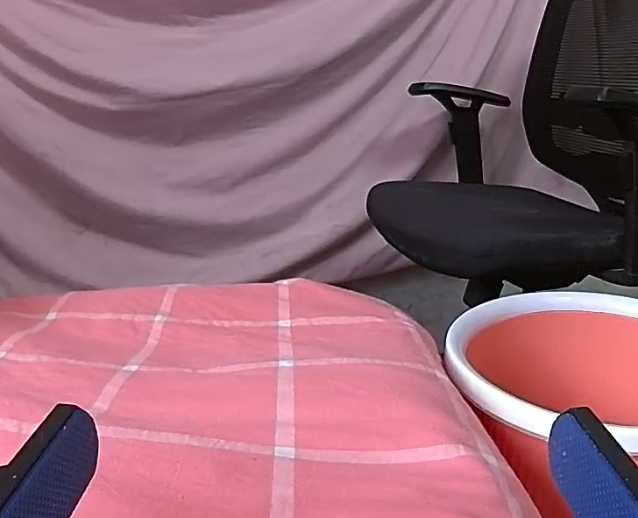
[request] What is the distance between the camera and the spot at (603, 379)?
[reply] 19.7 in
[request] camera to the spot at (521, 422) distance pls
[reply] 12.5 in
[request] the depth at the spot at (497, 156)?
[reply] 48.3 in
[request] How far from the camera would you say the spot at (585, 186) is?
[reply] 40.1 in
[request] Distance of the spot at (289, 162) from the lens?
[reply] 46.9 in
[request] the depth at the spot at (634, 358)?
[reply] 19.0 in
[request] the depth at the spot at (194, 307)?
[reply] 18.4 in
